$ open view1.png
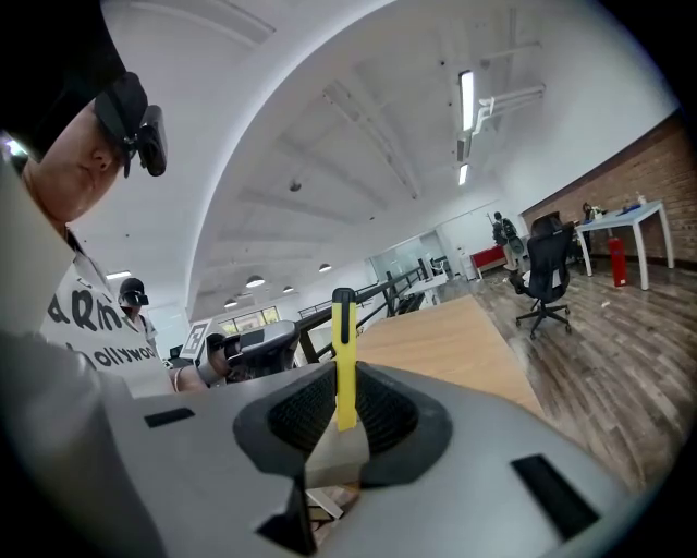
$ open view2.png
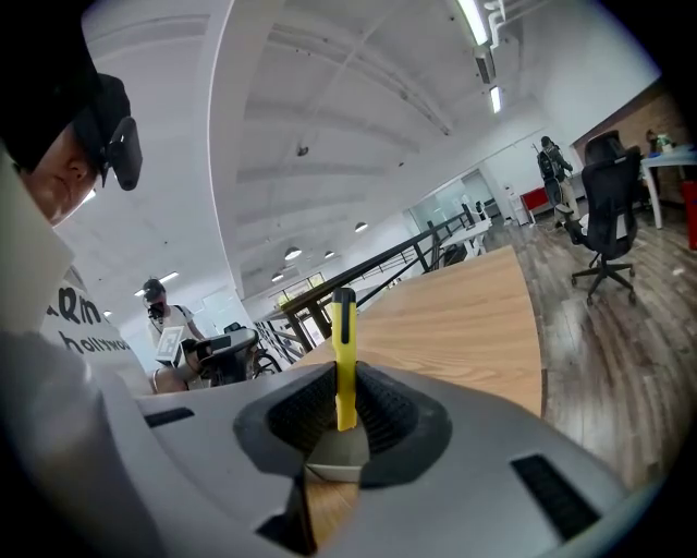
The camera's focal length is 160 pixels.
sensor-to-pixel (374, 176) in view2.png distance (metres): 4.776
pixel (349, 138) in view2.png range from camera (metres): 2.782
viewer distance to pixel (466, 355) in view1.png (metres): 0.439
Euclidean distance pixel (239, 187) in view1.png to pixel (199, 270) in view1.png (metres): 1.808
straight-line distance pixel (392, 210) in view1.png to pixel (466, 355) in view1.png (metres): 5.896
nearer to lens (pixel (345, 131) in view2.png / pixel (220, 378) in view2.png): pixel (220, 378) in view2.png
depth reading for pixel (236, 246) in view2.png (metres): 2.274
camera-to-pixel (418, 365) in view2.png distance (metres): 0.330
